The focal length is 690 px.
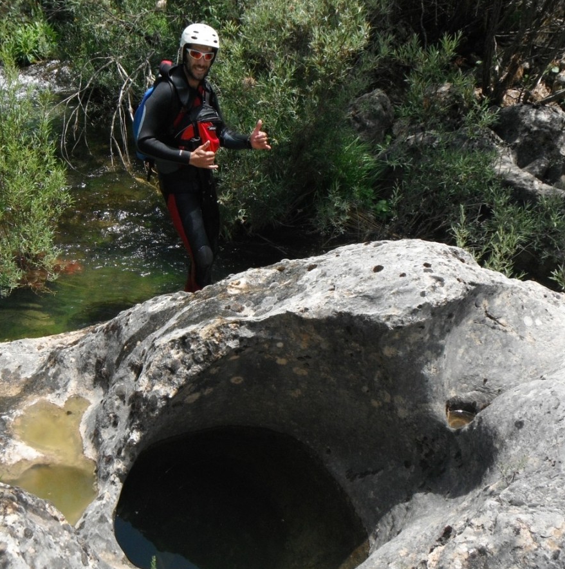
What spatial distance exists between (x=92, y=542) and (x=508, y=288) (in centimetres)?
234

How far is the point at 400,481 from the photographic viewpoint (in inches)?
138

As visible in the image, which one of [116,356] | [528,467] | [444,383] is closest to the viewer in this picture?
[528,467]

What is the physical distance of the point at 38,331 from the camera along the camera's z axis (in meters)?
5.58

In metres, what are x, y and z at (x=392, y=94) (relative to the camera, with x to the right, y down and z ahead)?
(1.39, -2.41, 8.84)

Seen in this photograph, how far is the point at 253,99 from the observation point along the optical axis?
6.74 m

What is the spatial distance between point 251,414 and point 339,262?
110cm

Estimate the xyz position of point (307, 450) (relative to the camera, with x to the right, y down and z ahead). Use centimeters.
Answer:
(15, 98, 407)

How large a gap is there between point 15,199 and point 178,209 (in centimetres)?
170

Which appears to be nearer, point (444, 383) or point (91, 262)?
point (444, 383)

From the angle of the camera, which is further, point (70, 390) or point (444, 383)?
point (70, 390)

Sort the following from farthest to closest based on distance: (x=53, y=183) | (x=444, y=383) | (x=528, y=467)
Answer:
1. (x=53, y=183)
2. (x=444, y=383)
3. (x=528, y=467)

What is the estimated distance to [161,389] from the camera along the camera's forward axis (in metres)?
3.33

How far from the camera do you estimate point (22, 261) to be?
620cm

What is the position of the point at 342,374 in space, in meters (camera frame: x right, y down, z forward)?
(0.31, 0.46, 3.55)

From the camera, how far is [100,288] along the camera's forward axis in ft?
20.8

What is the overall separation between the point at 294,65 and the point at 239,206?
56.7 inches

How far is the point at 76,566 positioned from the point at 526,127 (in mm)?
6354

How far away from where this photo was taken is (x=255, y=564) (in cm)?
350

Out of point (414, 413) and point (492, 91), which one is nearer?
point (414, 413)

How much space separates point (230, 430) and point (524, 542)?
231 centimetres

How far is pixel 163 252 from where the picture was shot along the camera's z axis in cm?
714

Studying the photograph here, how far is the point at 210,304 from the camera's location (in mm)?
3616
